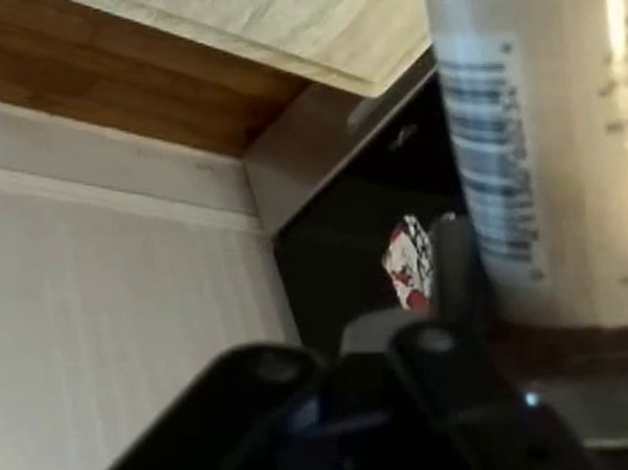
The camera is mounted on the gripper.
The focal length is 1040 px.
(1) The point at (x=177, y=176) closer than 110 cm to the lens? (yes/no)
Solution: no
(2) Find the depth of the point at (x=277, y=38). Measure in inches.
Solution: 21
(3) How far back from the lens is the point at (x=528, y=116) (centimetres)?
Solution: 13
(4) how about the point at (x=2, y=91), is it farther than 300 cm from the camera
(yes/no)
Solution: no
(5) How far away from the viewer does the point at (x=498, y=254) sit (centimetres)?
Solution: 14
